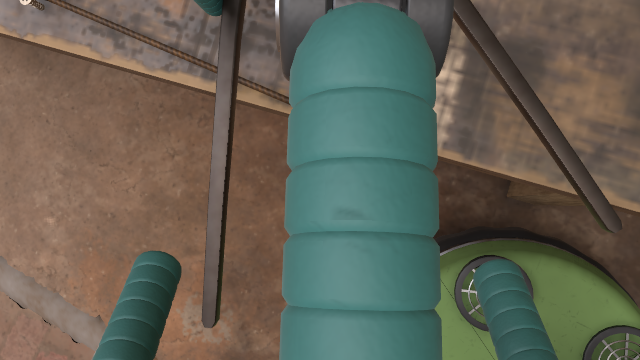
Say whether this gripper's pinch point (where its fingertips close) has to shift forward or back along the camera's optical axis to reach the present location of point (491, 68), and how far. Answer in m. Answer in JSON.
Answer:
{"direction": "forward", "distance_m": 0.097}

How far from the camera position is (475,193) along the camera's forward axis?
1142mm

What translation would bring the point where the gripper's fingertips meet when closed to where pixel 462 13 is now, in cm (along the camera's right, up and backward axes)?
(6.2, 7.9, -9.4)

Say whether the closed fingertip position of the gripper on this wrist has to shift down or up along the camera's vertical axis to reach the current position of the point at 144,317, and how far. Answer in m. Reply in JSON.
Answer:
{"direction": "down", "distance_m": 0.032}

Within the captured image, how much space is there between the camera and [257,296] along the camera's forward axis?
47.37 inches

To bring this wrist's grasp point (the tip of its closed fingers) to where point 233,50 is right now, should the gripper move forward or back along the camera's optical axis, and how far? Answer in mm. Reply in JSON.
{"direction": "forward", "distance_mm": 106}

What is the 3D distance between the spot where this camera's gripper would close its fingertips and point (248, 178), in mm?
1104

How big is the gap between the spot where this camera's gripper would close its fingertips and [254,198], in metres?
1.098

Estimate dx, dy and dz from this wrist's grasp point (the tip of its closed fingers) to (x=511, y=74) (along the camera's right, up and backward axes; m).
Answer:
(0.083, 0.050, -0.091)

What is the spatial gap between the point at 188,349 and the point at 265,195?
42.5cm

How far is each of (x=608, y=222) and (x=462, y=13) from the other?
113 mm

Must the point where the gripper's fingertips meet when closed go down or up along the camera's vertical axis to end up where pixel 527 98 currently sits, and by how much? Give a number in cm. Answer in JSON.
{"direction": "up", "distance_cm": 3.9}

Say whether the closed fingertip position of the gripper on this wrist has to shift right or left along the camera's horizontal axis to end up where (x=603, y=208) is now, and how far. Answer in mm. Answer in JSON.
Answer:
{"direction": "right", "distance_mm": 121}

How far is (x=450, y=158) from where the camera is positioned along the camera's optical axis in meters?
0.285

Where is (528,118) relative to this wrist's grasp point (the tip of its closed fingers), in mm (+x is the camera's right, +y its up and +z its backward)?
(91, 31, -93)

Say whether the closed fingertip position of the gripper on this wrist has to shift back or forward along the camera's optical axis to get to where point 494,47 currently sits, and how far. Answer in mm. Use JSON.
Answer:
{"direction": "forward", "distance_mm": 92}

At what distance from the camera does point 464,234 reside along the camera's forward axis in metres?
1.027

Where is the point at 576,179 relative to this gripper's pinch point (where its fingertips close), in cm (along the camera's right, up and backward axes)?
(11.0, 0.3, -8.7)

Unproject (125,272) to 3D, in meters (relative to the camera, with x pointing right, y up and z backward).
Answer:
(-0.492, -0.234, -1.255)
